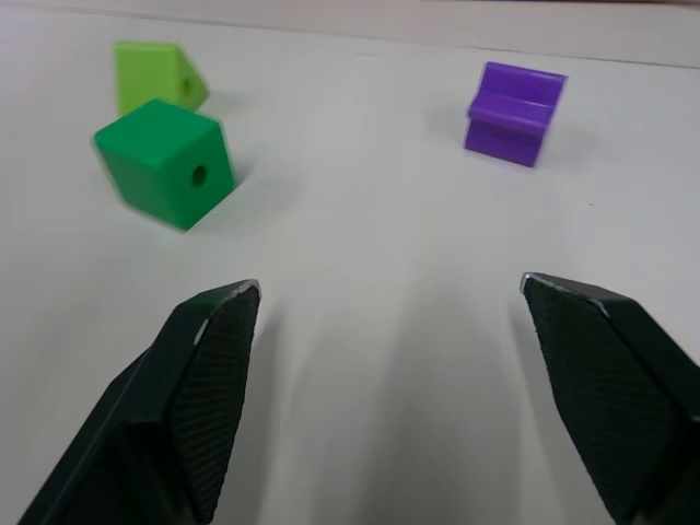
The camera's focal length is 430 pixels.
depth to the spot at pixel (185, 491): 0.06 meters
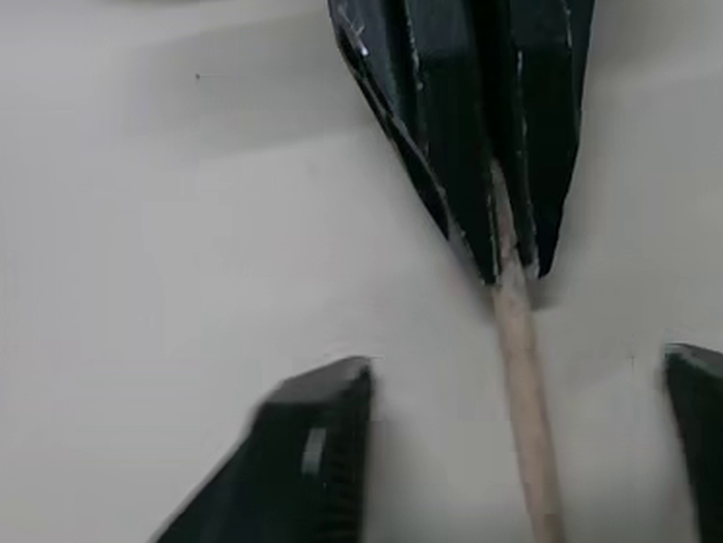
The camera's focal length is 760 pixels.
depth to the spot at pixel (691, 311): 0.10 meters
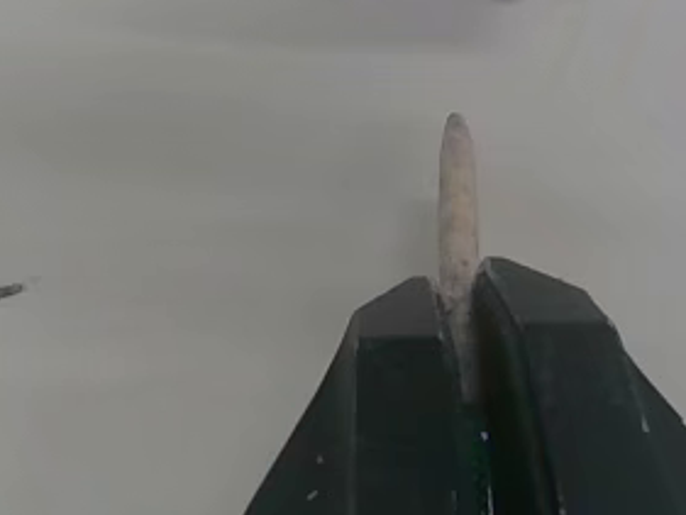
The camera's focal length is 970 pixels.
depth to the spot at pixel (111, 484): 0.12 meters
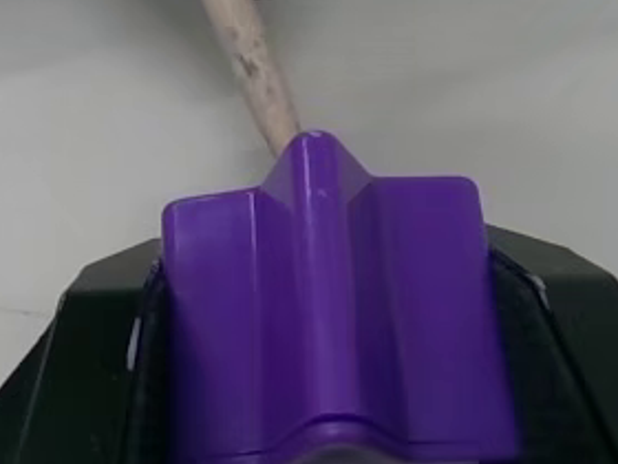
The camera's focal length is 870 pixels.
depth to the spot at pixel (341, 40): 0.12 meters
